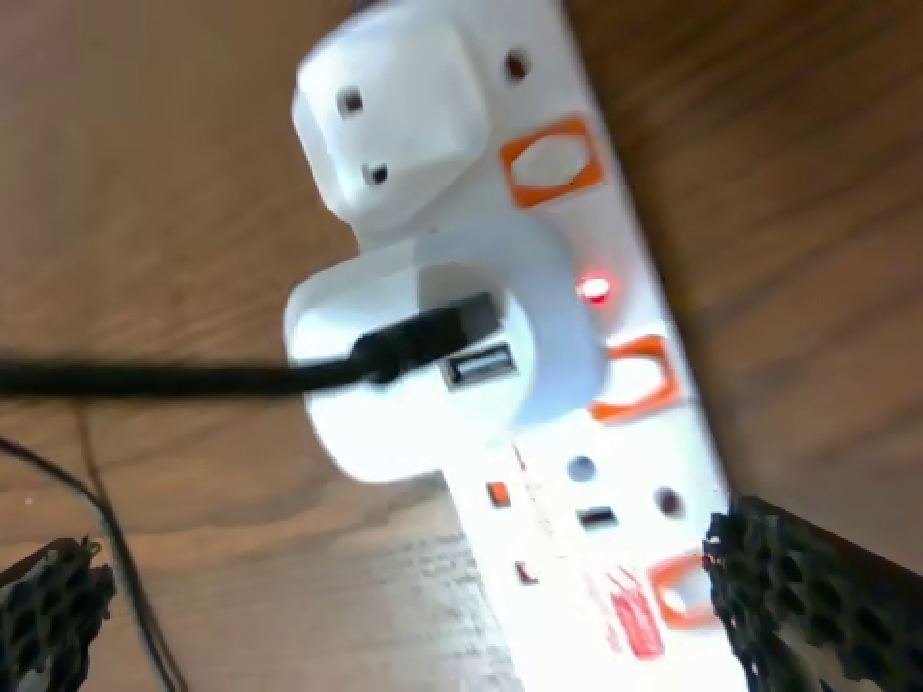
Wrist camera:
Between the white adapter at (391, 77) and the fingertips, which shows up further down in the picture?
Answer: The fingertips
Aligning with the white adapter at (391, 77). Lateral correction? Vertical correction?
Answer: Right: 0.2 centimeters / up: 6.7 centimeters
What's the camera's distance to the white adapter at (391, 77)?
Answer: 15.0 centimeters
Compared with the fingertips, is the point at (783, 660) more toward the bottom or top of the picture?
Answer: Bottom
